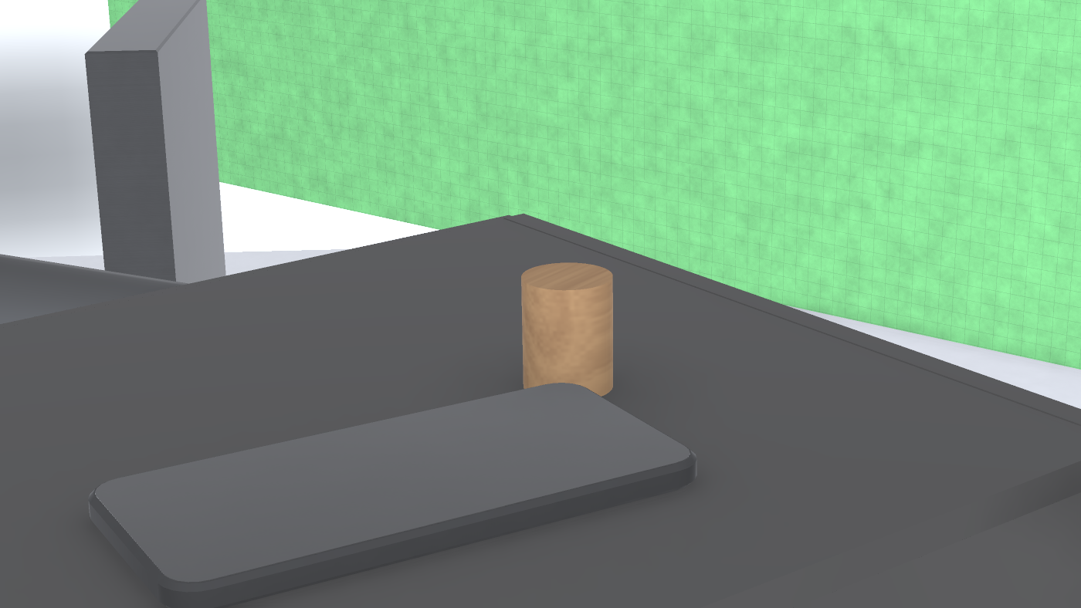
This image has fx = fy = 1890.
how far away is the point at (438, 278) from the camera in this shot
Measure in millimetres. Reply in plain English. The depth is 714 millimetres.
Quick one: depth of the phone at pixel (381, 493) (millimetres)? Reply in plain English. About 507 millimetres from the camera.
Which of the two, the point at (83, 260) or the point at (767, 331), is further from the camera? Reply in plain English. Probably the point at (83, 260).
